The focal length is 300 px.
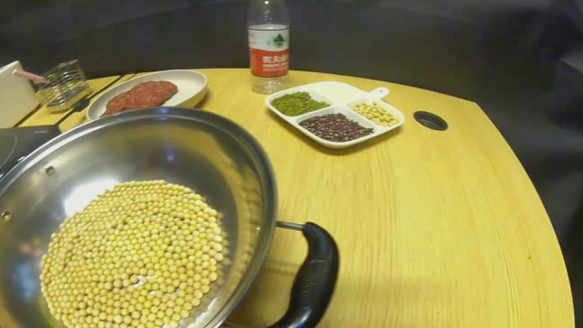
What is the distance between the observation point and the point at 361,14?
0.465m

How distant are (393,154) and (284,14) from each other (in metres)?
0.276

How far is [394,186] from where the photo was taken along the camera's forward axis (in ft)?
0.970

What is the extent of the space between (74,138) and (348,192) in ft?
0.964

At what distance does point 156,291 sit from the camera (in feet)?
0.564

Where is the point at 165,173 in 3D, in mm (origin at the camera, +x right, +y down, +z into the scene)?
(-120, 8, 262)

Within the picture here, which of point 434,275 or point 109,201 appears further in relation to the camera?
point 109,201

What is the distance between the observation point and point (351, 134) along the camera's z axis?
1.157 feet

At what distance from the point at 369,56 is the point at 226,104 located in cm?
29.5

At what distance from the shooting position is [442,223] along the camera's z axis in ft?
0.839

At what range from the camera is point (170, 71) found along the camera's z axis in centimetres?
50.2

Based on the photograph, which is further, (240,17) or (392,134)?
(240,17)

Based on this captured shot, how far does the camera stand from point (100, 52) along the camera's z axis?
22.77 inches

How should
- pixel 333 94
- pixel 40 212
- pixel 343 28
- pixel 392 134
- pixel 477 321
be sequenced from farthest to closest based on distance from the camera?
pixel 343 28
pixel 333 94
pixel 392 134
pixel 40 212
pixel 477 321

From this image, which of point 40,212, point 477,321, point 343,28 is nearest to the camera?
point 477,321

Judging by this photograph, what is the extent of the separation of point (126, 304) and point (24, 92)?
0.651 m

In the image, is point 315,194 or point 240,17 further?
point 240,17

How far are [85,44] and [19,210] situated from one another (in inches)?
24.31

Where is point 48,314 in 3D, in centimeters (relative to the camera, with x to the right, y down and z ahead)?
(-19.1, 12.6, 13.8)

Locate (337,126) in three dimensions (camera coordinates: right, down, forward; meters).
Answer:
(0.059, -0.054, 0.364)

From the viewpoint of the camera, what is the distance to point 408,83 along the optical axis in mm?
536

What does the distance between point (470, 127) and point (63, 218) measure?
58.0cm

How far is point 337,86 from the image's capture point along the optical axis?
0.461 m
